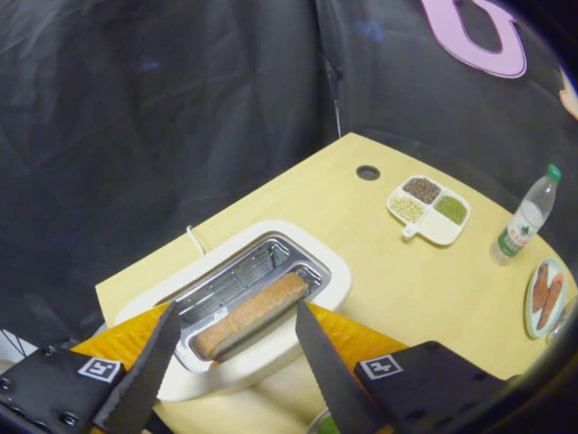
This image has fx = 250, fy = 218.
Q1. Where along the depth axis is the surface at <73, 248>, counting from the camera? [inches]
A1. 20.0 inches

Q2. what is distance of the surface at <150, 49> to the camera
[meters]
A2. 0.362 meters

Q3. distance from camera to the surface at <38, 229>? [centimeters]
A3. 40.5 centimeters

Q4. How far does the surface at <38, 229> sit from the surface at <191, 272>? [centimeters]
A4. 60.8 centimeters

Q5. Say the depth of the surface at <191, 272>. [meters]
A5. 0.193 meters

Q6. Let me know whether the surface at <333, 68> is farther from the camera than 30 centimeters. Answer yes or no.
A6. yes

